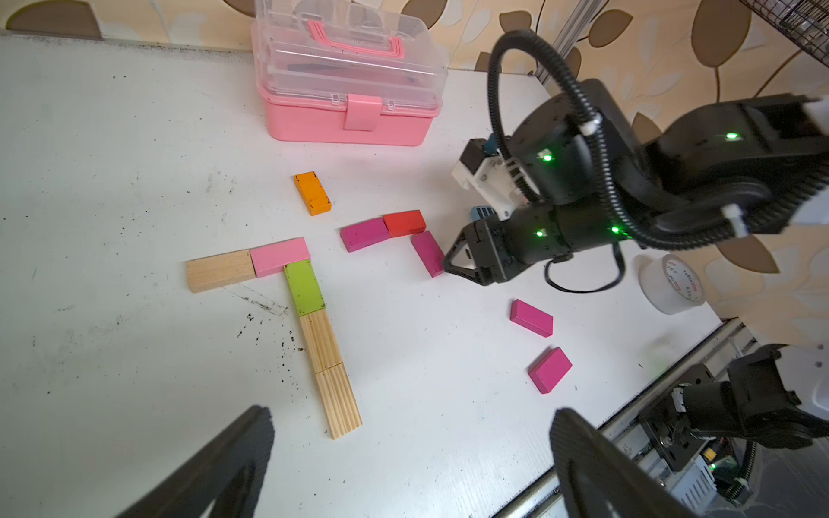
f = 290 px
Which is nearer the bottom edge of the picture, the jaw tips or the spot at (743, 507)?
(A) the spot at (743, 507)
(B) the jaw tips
(A) the spot at (743, 507)
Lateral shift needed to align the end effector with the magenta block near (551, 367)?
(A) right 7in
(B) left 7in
(A) right 7in
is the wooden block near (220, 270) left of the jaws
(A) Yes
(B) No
(A) Yes
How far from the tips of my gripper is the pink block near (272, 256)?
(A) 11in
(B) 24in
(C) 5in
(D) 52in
(A) 11in
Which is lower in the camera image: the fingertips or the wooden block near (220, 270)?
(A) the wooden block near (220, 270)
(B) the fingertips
(B) the fingertips
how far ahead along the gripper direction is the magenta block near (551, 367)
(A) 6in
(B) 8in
(B) 8in
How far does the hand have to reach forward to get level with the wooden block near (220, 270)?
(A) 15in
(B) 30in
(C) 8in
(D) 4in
(C) 8in
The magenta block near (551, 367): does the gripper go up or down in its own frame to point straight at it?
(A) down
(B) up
(A) down
